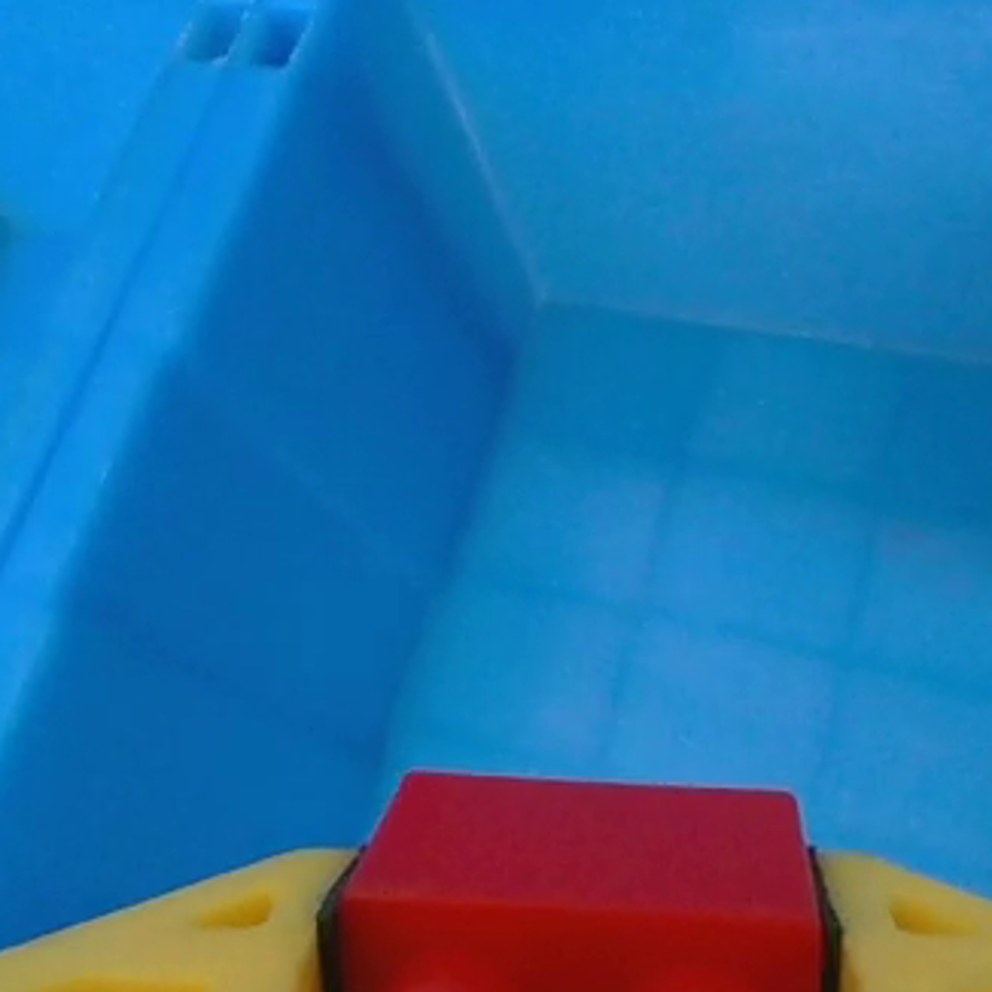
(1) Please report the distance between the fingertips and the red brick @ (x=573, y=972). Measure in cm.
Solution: 1.8 cm from the fingertips.
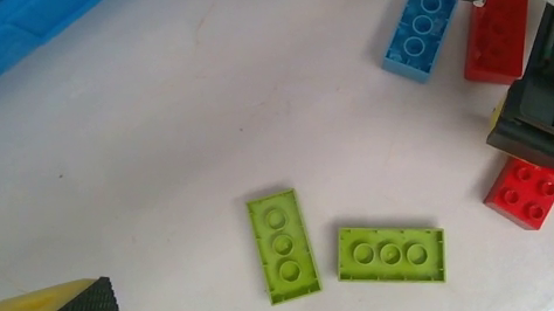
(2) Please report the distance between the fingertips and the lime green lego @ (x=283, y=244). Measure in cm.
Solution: 19.5 cm from the fingertips.
